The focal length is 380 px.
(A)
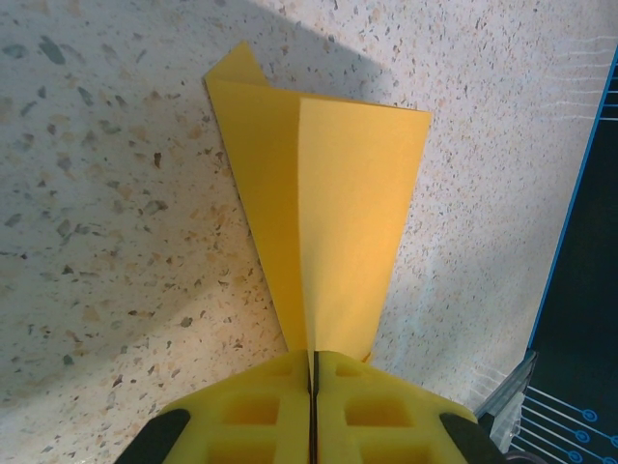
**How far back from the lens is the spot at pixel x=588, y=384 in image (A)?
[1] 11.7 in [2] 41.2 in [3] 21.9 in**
[3] 21.9 in

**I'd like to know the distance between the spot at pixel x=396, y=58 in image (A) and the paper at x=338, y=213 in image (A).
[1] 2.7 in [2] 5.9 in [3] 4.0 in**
[1] 2.7 in

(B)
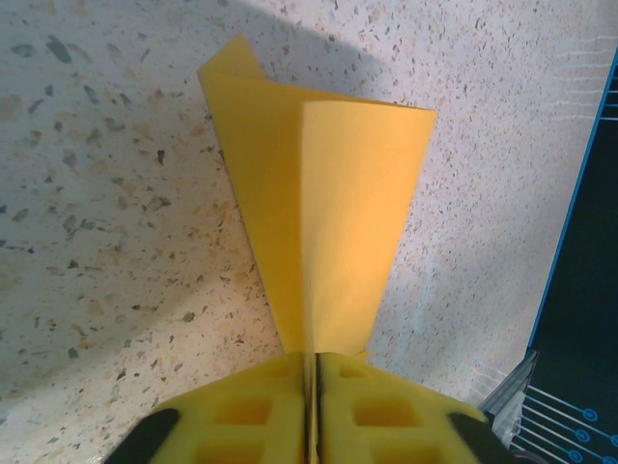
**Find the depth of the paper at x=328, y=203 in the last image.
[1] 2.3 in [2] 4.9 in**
[2] 4.9 in

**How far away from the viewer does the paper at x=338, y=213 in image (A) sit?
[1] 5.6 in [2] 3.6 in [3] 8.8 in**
[1] 5.6 in

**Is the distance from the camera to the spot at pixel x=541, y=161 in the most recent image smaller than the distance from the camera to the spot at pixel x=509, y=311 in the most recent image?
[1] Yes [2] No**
[1] Yes

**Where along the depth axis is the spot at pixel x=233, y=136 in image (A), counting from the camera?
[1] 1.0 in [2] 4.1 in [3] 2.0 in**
[2] 4.1 in

